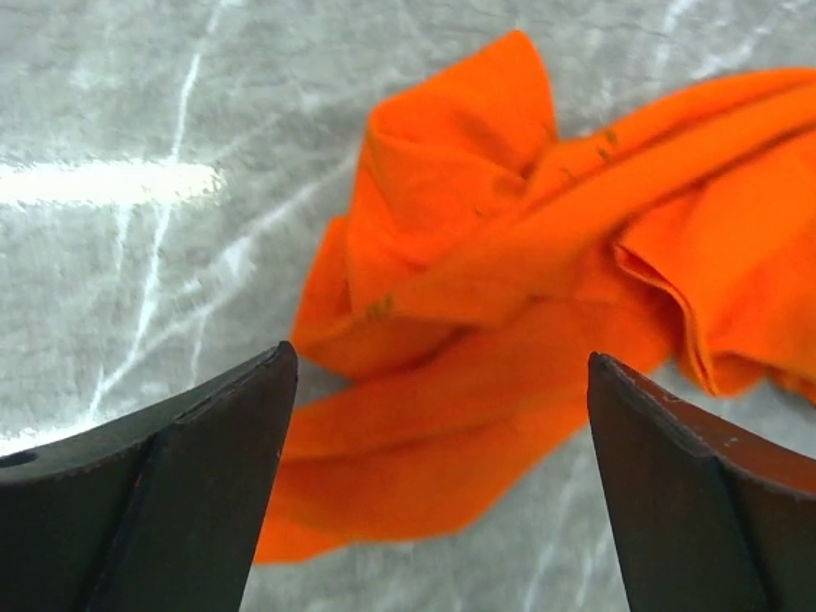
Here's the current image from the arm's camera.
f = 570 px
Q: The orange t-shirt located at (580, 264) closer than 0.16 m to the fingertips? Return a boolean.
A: True
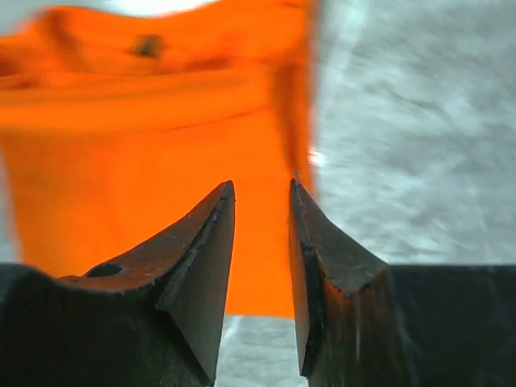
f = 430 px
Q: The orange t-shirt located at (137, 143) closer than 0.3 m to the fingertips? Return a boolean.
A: True
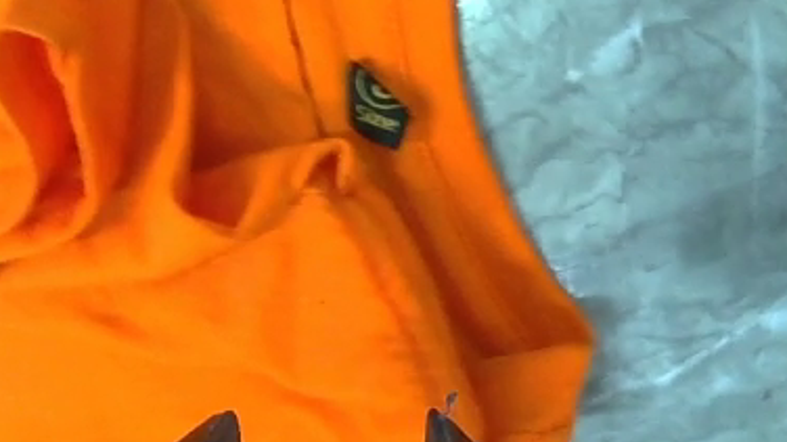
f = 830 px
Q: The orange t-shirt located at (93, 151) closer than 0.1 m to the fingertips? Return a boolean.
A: True
